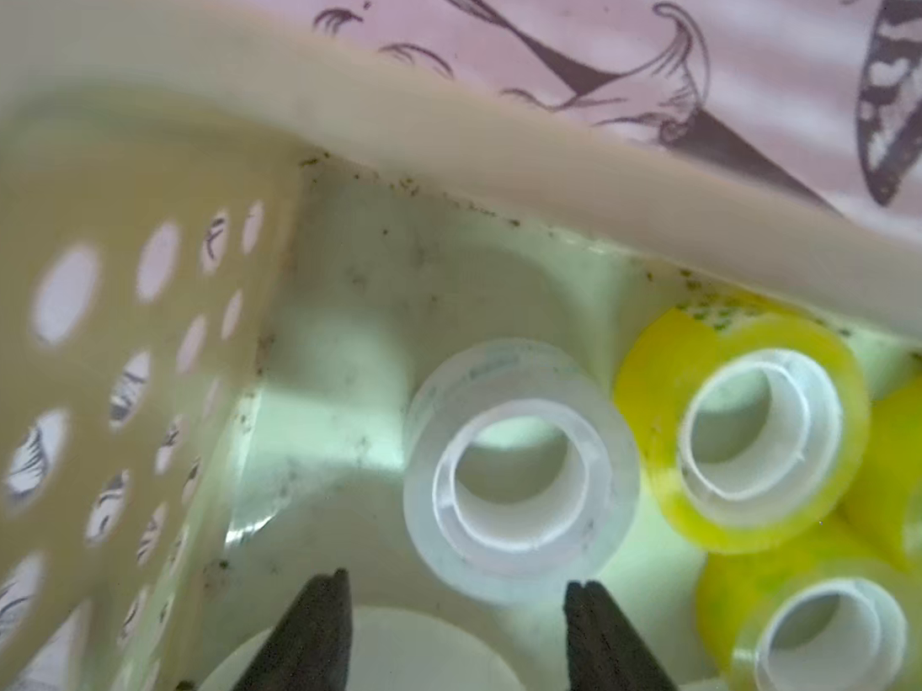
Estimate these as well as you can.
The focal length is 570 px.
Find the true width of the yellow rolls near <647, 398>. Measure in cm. Approximately 4.7 centimeters
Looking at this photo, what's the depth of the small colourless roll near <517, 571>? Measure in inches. Approximately 5.1 inches
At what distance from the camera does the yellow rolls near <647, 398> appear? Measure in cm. Approximately 11.6 centimeters
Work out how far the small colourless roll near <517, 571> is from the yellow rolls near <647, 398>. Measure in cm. Approximately 4.8 centimeters
